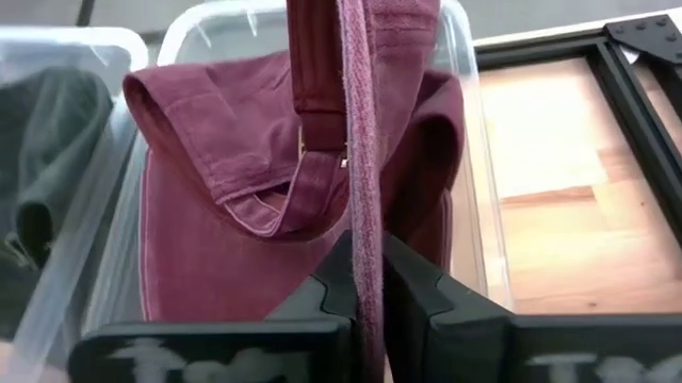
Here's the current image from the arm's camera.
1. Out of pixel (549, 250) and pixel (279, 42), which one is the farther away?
pixel (549, 250)
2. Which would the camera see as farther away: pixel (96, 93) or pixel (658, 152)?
pixel (658, 152)
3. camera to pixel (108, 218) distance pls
approx. 0.176 m
